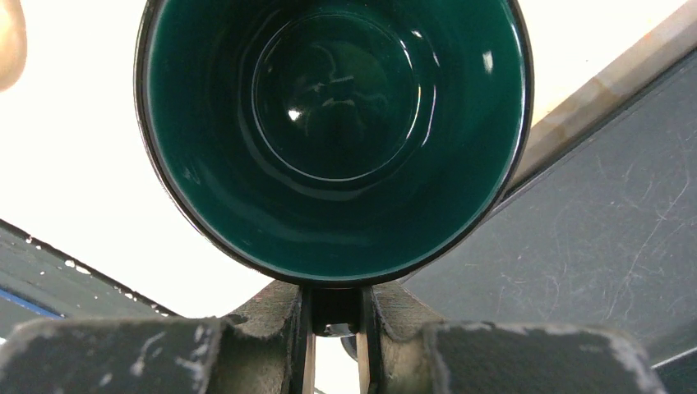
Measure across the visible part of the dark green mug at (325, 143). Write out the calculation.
Actual size ≈ 9.5 cm
Edges: (145, 143), (523, 143)
Size in the image = 523 − 145 = 378 px
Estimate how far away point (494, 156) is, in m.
0.098
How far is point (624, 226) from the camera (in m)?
0.215
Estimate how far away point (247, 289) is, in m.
0.258
